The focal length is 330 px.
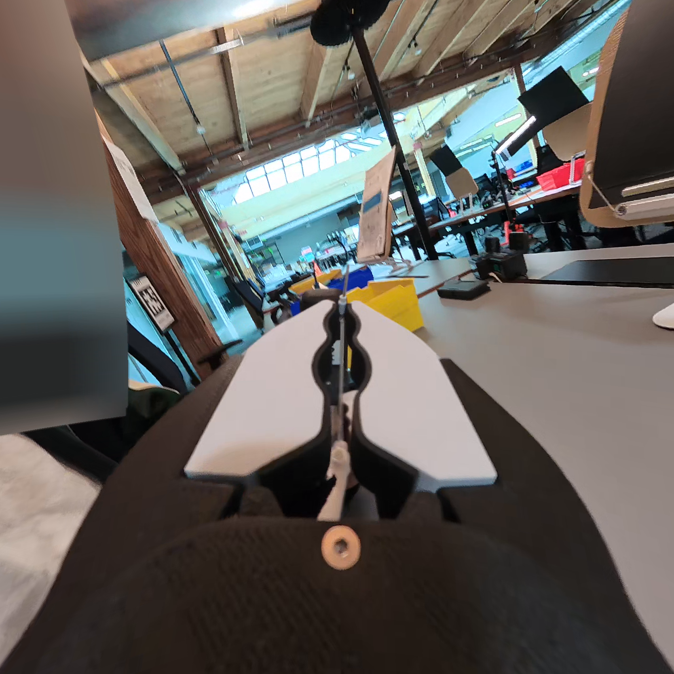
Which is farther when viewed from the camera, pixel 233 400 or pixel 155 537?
pixel 233 400

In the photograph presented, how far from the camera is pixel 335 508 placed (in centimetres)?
29.6

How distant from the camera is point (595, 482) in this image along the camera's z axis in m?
0.235

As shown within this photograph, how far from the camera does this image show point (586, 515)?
60 millimetres

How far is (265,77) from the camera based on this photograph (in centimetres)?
426.8

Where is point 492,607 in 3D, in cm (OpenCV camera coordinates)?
(2.1, 3.7, 4.6)

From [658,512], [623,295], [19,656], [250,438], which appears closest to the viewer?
[19,656]

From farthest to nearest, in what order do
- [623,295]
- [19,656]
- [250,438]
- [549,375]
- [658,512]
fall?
[623,295] > [549,375] > [658,512] > [250,438] > [19,656]

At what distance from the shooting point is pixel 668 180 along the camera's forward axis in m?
0.284

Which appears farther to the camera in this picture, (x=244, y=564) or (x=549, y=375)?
(x=549, y=375)

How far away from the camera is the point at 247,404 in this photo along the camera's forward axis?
0.081 m

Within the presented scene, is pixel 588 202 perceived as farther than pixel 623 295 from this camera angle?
No

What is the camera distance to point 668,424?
250 millimetres

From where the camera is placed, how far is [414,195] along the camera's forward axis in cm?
168.5

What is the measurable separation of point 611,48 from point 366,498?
54.4cm

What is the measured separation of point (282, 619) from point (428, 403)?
5.2cm

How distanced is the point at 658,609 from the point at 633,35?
49.0cm

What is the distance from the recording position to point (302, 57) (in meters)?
4.158

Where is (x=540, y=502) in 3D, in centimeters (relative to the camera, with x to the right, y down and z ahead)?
(3.8, 3.1, 6.2)

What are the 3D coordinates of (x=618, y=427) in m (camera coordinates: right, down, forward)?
(0.231, 0.073, 0.267)

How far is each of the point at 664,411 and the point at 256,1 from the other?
2.768 metres

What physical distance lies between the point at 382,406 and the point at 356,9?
2.061 m

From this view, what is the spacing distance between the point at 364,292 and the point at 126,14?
224.9cm
